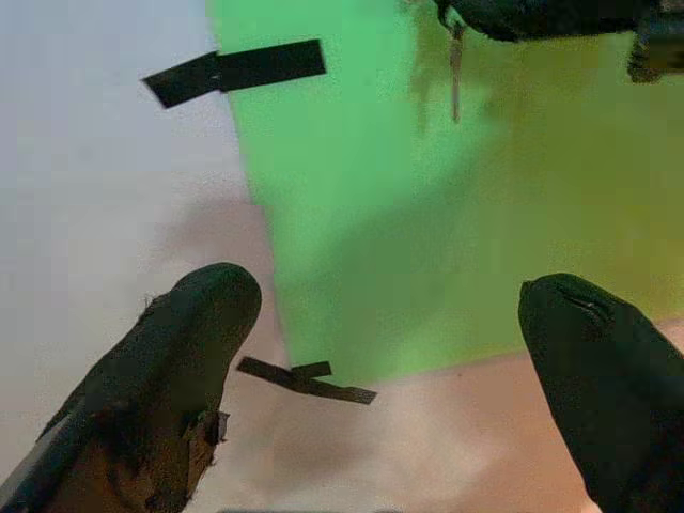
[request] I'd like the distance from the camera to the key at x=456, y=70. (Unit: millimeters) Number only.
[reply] 237
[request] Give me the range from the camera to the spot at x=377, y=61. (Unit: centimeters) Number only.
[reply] 23.0
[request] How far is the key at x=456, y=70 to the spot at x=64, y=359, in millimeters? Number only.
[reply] 309
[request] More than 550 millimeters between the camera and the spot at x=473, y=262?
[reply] no
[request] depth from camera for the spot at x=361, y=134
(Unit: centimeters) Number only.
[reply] 24.9
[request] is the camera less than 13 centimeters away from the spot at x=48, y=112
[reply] no
